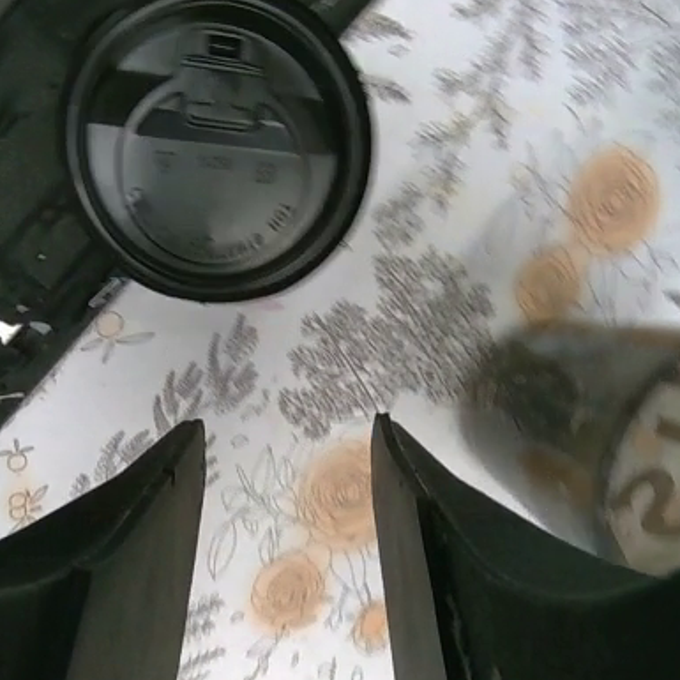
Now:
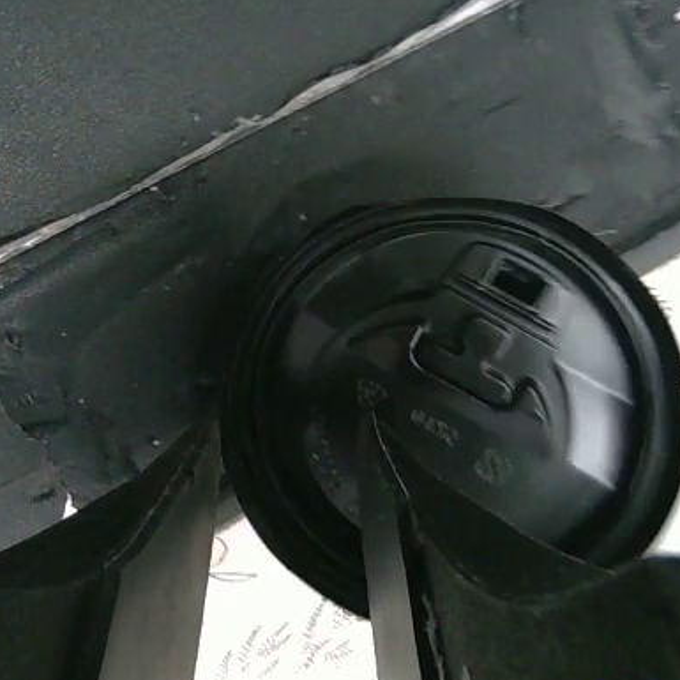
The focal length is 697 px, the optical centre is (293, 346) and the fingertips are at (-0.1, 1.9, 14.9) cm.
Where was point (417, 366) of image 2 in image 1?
[189, 125]
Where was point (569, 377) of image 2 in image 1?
[281, 95]
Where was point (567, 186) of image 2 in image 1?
out of view
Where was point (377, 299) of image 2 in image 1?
[141, 91]
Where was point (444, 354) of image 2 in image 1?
[201, 108]
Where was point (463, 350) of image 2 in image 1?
[212, 101]
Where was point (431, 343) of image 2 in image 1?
[191, 104]
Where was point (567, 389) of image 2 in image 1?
[284, 102]
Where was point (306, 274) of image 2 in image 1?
[87, 97]
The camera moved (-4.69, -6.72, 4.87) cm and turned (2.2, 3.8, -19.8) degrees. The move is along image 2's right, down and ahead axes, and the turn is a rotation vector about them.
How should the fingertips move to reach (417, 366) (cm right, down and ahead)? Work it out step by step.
In image 1: (189, 125)
Lens distortion: small
Corrected for the turn = (189, 125) rotated by (-2.2, -3.8, 19.8) degrees = (220, 122)
Parallax in y = 122 - 366 = -244 px
Pixels from centre = 122 - 346 = -224 px
Depth = (focal length * move down - pixels from centre * move ahead) / parallax = (697 * (-6.72) - (-224) * 4.87) / (-244) = (-4683.84 - (-1090.88)) / (-244) = -3592.96 / (-244) = 14.7 cm
Right of the camera = (x - centre x) * depth / focal length = (417 - 293) * 14.7 / 697 = 2.6 cm
Down from the camera = (y - centre y) * depth / focal length = (366 - 346) * 14.7 / 697 = 0.4 cm
Offset = (right, down, depth) - fingertips = (2.6, 0.4, 14.7) - (-0.1, 1.9, 14.9) = (2.7, -1.5, -0.2) cm
Between the fingers? maybe
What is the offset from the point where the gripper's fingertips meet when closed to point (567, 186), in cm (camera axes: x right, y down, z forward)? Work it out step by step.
In image 1: out of view, so can't triangulate
Depth by eye ~ 16.8 cm
Right of the camera = (x - centre x) * depth / focal length = (567 - 293) * 16.8 / 697 = 6.6 cm
Down from the camera = (y - centre y) * depth / focal length = (186 - 346) * 16.8 / 697 = -3.9 cm
Offset = (right, down, depth) - fingertips = (6.6, -3.9, 16.8) - (-0.1, 1.9, 14.9) = (6.7, -5.8, 1.9) cm
Between the fingers? no
